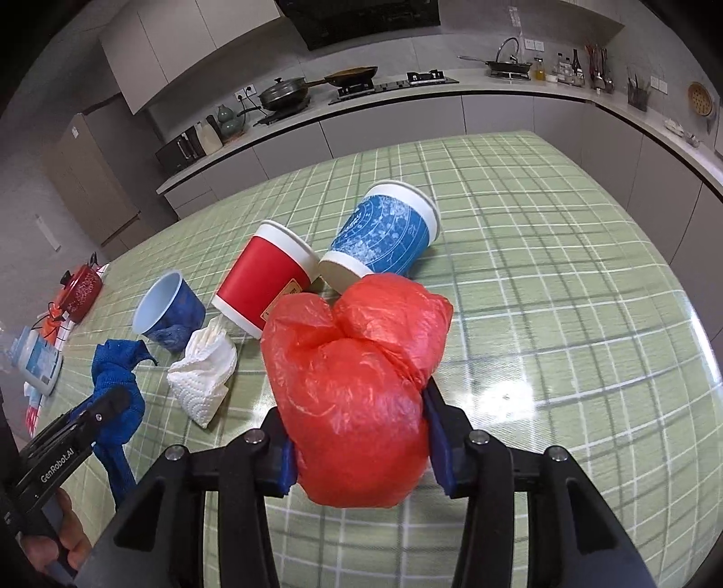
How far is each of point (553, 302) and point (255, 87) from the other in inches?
87.73

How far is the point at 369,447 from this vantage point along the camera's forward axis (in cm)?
8.5

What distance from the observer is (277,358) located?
95mm

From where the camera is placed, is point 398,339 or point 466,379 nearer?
point 398,339

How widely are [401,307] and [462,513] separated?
0.12 m

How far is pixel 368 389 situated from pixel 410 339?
2.9cm

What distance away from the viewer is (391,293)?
117 millimetres

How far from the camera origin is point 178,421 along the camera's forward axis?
19.3cm

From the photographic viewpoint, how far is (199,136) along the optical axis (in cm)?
129.8

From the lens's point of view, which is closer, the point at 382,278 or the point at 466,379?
the point at 382,278

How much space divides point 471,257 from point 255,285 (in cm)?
17.4

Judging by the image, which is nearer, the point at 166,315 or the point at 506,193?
the point at 166,315

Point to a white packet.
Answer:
[40, 362]

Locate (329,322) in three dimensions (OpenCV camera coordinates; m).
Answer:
(-0.014, 0.004, 0.108)

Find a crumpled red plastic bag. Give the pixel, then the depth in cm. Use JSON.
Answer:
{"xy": [356, 362], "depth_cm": 9.6}

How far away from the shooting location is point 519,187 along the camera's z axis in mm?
265

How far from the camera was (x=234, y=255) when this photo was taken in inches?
12.84

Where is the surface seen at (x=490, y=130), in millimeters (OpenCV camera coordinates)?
(702, -1010, 1188)

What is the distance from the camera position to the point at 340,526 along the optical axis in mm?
123
